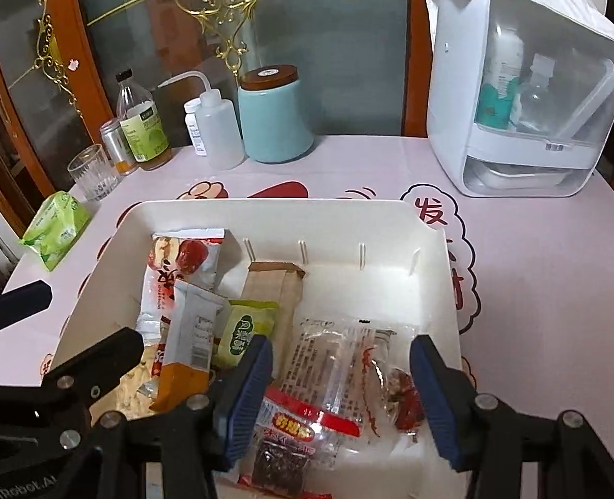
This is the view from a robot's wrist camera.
Where along the depth axis is the spot at pixel column 183, row 388, counting from the camera (mm)? Roughly is fine. Tell me briefly. -> That's 200 mm.
Where along the depth axis is the spot at pixel column 99, row 96, counting from the camera (mm)? Roughly is fine. Tell me briefly. -> That's 485 mm.
Where along the depth axis is the spot at pixel column 227, row 53, counting from the camera (mm)? Roughly is fine. Tell me briefly. -> That's 441 mm.
